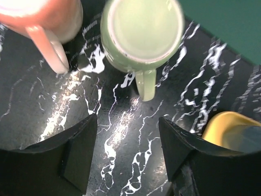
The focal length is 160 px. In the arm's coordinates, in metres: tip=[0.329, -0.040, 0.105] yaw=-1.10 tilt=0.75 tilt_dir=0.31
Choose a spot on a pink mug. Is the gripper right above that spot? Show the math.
Pink mug: at (41, 16)
Going straight down, the gripper lands at: (120, 103)
Offset right in the image ≈ -0.077 m
Offset up in the image ≈ 0.091 m
Image right, in the arm's axes = (cos(yaw), sin(yaw)) = (cos(-1.10), sin(-1.10)) = (0.454, -0.891)
Image up, in the arm's axes = (-sin(yaw), cos(yaw)) = (0.891, 0.454)
Move = offset right × image right + offset up × image up = -0.077 × (0.454, -0.891) + 0.091 × (0.891, 0.454) = (0.046, 0.110) m
Target = tip + move = (0.329, -0.040) + (0.046, 0.110) = (0.375, 0.070) m
Length of the move = √(0.046² + 0.110²) = 0.119 m
Lined up (within 0.02 m)? 0.119 ≥ 0.02, so no
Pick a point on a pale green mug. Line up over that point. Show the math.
Pale green mug: at (142, 33)
Going straight down, the gripper lands at: (120, 103)
Offset right in the image ≈ 0.013 m
Offset up in the image ≈ 0.081 m
Image right, in the arm's axes = (cos(yaw), sin(yaw)) = (cos(-1.10), sin(-1.10)) = (0.454, -0.891)
Image up, in the arm's axes = (-sin(yaw), cos(yaw)) = (0.891, 0.454)
Move = offset right × image right + offset up × image up = 0.013 × (0.454, -0.891) + 0.081 × (0.891, 0.454) = (0.078, 0.025) m
Target = tip + move = (0.329, -0.040) + (0.078, 0.025) = (0.407, -0.015) m
Length of the move = √(0.078² + 0.025²) = 0.082 m
Already lined up (within 0.02 m)? 0.082 ≥ 0.02, so no
